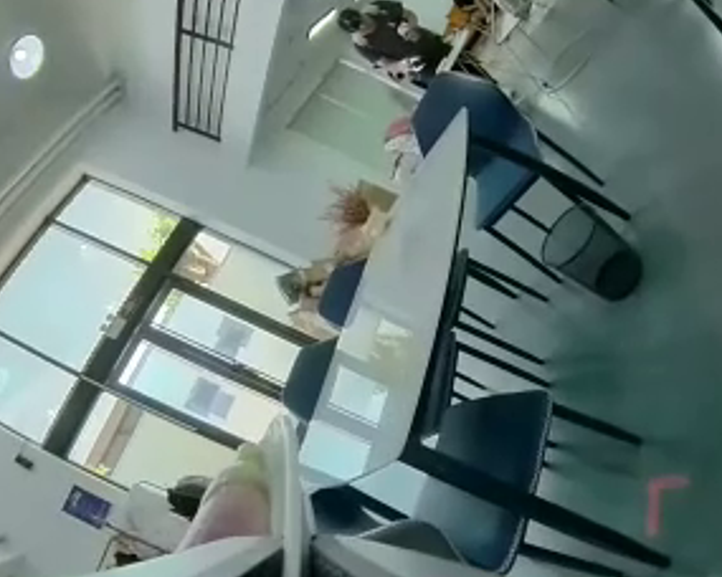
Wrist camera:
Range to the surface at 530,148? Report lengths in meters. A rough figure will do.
1.35
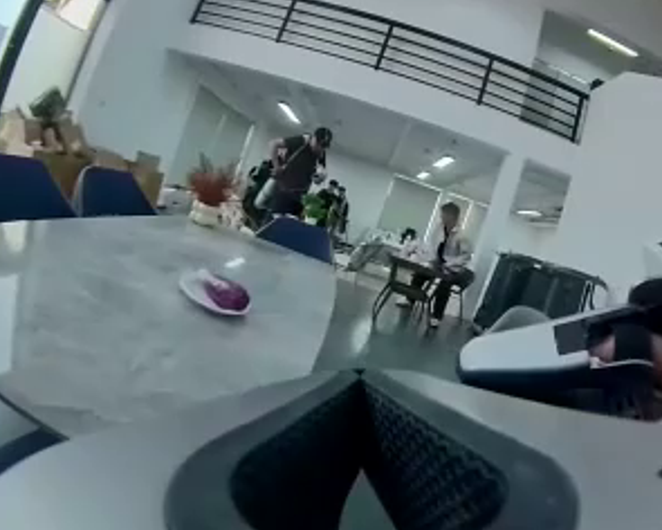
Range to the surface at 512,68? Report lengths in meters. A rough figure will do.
3.87
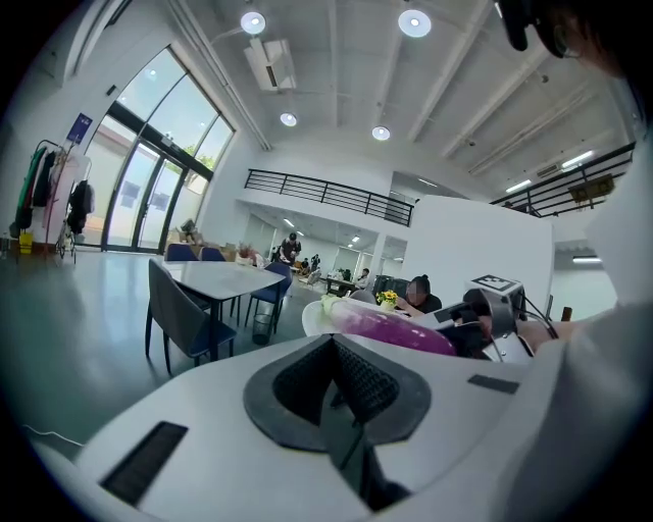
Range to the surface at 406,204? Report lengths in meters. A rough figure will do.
4.83
